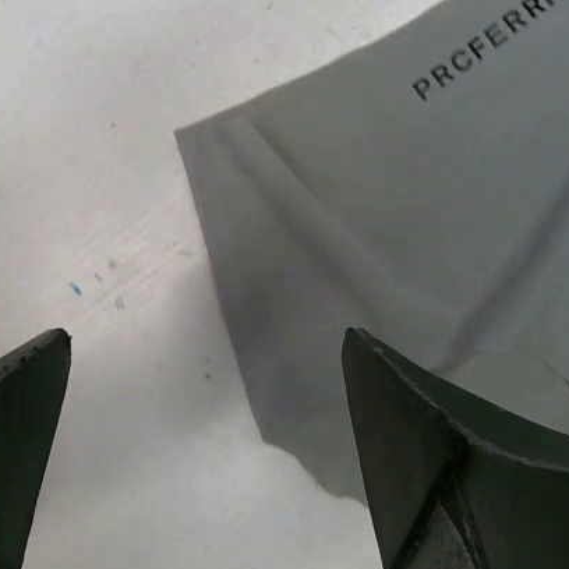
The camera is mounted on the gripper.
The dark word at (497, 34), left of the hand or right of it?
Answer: I'm going with right.
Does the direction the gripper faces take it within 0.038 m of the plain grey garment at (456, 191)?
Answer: No
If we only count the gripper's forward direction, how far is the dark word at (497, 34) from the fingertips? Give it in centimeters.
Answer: Looks like 11.0 cm.
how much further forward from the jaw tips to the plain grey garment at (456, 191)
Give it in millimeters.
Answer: About 70 mm.
